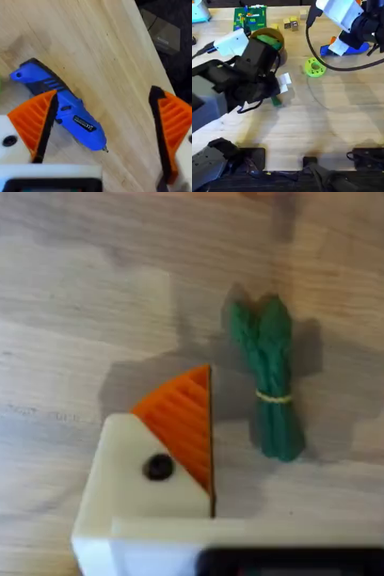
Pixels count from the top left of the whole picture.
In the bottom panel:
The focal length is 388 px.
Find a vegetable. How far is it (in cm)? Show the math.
Position in the image: (269, 379)
Edge pixels: (258, 301), (275, 458)
Size in pixels = √((275 − 258)² + (458 − 301)²) = 158 px
Actual size ≈ 9.6 cm
Depth = focal length × actual size / size in pixels = 388 × 9.6 / 158 = 23.6 cm
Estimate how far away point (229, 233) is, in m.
0.222
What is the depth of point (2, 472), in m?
0.223
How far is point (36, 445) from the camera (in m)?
0.224
